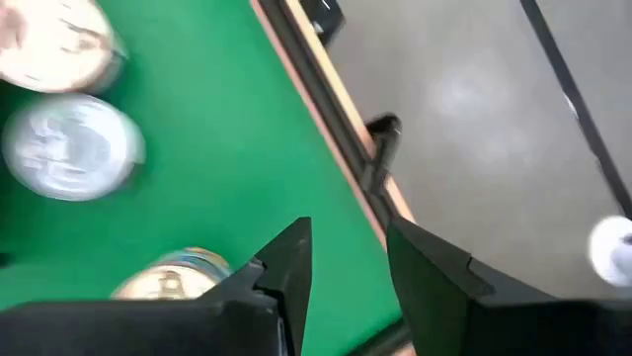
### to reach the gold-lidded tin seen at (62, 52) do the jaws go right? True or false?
false

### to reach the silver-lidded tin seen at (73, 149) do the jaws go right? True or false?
false

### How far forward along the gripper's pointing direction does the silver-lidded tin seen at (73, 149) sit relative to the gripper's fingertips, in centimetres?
15.4

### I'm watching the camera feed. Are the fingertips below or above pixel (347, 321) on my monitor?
above

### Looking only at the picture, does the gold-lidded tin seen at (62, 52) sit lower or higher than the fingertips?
higher

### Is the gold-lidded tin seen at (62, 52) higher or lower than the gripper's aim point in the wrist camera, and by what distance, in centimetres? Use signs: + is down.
-6.0

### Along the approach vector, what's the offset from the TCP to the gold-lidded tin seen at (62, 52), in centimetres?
16.9

